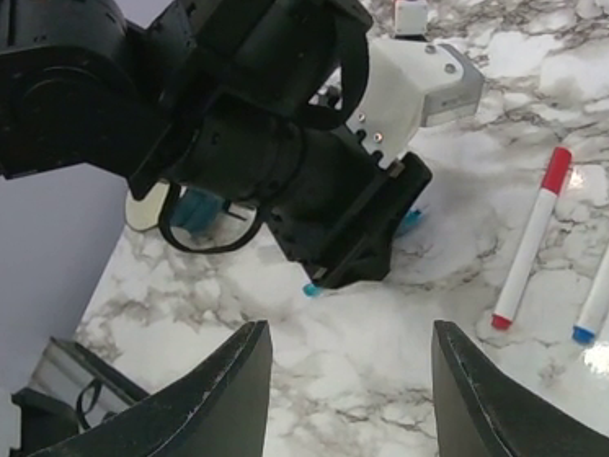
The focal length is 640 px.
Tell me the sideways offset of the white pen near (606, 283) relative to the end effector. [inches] Right by 5.4 inches.
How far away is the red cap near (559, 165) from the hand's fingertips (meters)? Roughly 0.298 meters.
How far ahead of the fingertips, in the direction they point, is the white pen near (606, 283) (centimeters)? Roughly 13.8 centimeters.
